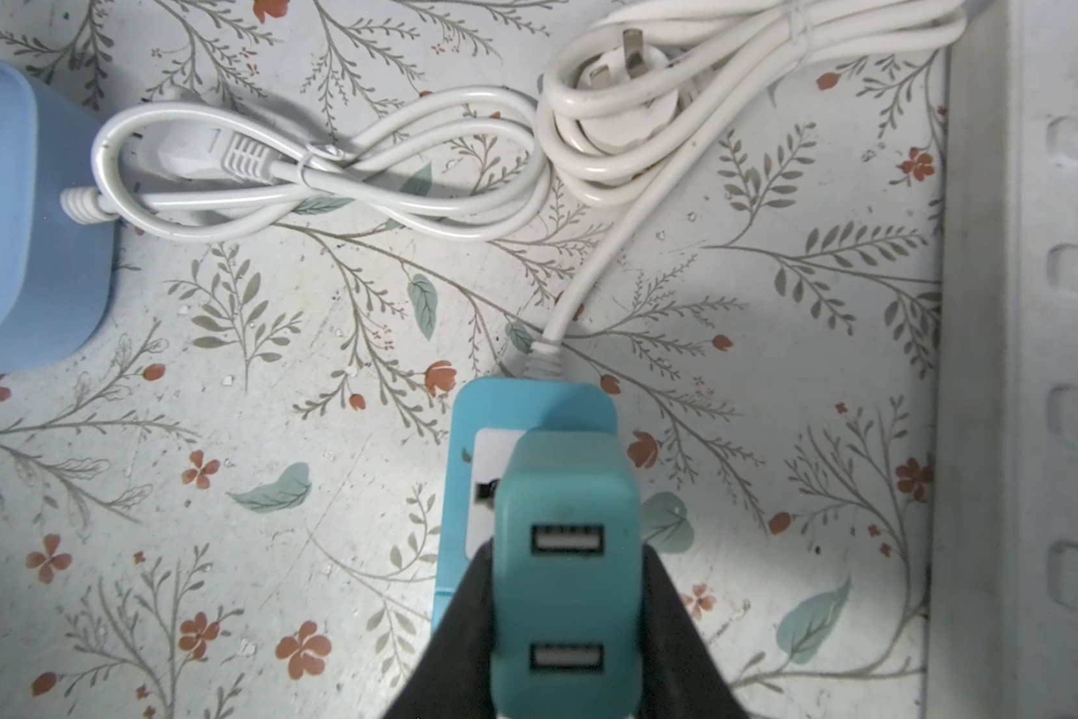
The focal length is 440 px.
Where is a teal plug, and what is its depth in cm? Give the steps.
Position in the image: (567, 545)
Endpoints: (493, 574), (642, 575)
Apparent size = sqrt((642 - 493)**2 + (575 - 574)**2) = 149 px
Real size ~ 2.5 cm
Distance = focal length * real size / apparent size = 440 * 2.5 / 149 = 7.4 cm
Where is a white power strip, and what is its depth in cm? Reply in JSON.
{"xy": [1071, 553], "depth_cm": 12.3}
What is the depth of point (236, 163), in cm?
15.6
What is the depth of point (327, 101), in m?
0.176
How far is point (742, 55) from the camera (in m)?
0.151
